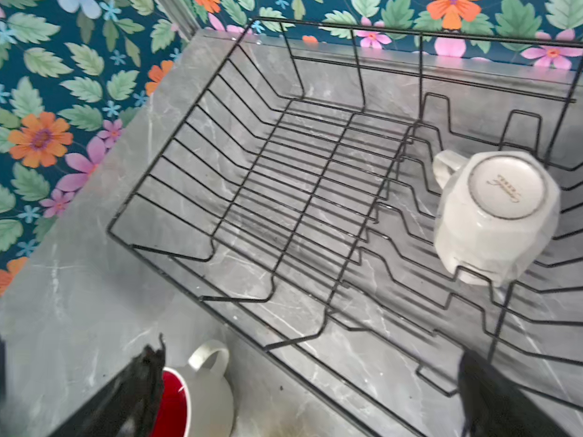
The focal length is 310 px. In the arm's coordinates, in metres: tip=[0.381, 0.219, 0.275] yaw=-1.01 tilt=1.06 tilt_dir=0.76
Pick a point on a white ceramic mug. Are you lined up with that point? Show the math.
White ceramic mug: at (498, 208)
Where the gripper would land if lowered straight down: (395, 386)
Error right in the image ≈ 0.096 m
Error up in the image ≈ 0.091 m
Image right, in the arm's axes = (cos(yaw), sin(yaw)) = (cos(-1.01), sin(-1.01)) = (0.532, -0.847)
Image up, in the arm's axes = (-sin(yaw), cos(yaw)) = (0.847, 0.532)
Move = error right * image right + error up * image up = 0.096 * (0.532, -0.847) + 0.091 * (0.847, 0.532) = (0.128, -0.033) m
Goal = tip + move = (0.381, 0.219) + (0.128, -0.033) = (0.509, 0.186) m
Distance to move = sqrt(0.128^2 + (-0.033)^2) = 0.132 m
Lined up (within 0.02 m)? 0.132 >= 0.02, so no
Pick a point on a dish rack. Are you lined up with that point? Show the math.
Dish rack: at (280, 206)
Where the gripper would land if lowered straight down: (395, 386)
Error right in the image ≈ -0.121 m
Error up in the image ≈ 0.204 m
Image right, in the arm's axes = (cos(yaw), sin(yaw)) = (cos(-1.01), sin(-1.01)) = (0.532, -0.847)
Image up, in the arm's axes = (-sin(yaw), cos(yaw)) = (0.847, 0.532)
Move = error right * image right + error up * image up = -0.121 * (0.532, -0.847) + 0.204 * (0.847, 0.532) = (0.108, 0.211) m
Goal = tip + move = (0.381, 0.219) + (0.108, 0.211) = (0.489, 0.430) m
Distance to move = sqrt(0.108^2 + 0.211^2) = 0.237 m
Lined up (within 0.02 m)? 0.237 >= 0.02, so no
